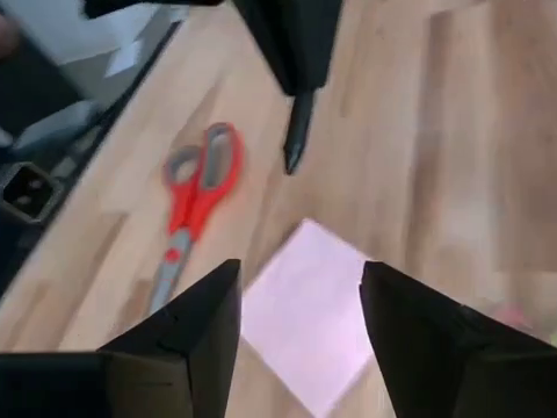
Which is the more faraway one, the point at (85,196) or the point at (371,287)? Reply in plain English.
Looking at the point at (85,196) and the point at (371,287), the one further back is the point at (85,196).
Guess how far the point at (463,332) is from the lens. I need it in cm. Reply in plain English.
Judging by eye, the point at (463,332) is 6.4 centimetres from the camera.
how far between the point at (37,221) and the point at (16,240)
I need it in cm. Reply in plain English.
The actual distance between the point at (37,221) and the point at (16,240) is close to 3.6 centimetres.
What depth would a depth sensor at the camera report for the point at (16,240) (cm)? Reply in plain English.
The point at (16,240) has a depth from the camera of 34.4 centimetres.
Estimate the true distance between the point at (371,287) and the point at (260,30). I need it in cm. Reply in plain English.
The Euclidean distance from the point at (371,287) to the point at (260,30) measures 11.6 centimetres.
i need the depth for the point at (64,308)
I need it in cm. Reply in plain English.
The distance from the camera to the point at (64,308) is 27.8 centimetres.
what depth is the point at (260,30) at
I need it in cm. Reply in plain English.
Seen from the camera, the point at (260,30) lies at a depth of 15.6 centimetres.
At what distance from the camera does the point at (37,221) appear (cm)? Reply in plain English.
Along the camera's viewing axis, the point at (37,221) is 33.2 centimetres out.
